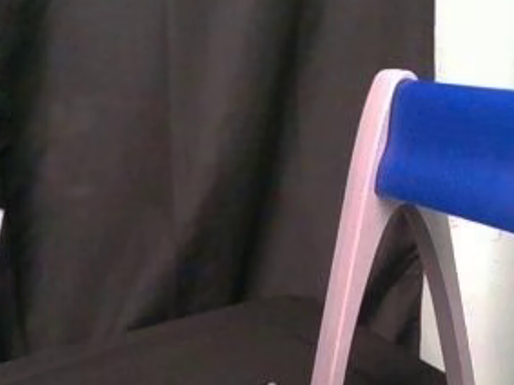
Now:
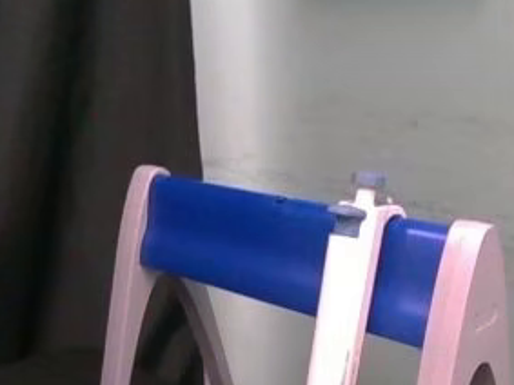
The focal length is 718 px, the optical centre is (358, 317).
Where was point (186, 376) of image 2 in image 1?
[402, 335]
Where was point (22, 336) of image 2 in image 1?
[237, 280]
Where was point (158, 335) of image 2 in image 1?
[375, 287]
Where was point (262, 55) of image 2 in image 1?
out of view
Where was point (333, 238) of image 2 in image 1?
out of view
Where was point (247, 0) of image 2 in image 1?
out of view
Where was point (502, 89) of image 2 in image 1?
out of view
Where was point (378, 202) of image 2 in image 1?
out of view
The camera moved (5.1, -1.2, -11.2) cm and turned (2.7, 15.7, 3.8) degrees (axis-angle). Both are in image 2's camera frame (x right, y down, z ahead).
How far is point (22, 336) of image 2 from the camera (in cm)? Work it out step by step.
Same point in image 1: (237, 280)
Lens distortion: small
Without the rotation = (237, 280) rotated by (-2.7, -15.7, -3.8) degrees = (18, 328)
Shift in y = 328 - 336 = -8 px, too small to triangulate
Estimated depth ≈ 87.9 cm
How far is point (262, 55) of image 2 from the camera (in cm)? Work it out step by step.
Same point in image 1: out of view, so can't triangulate
Estimated depth ≈ 98.3 cm
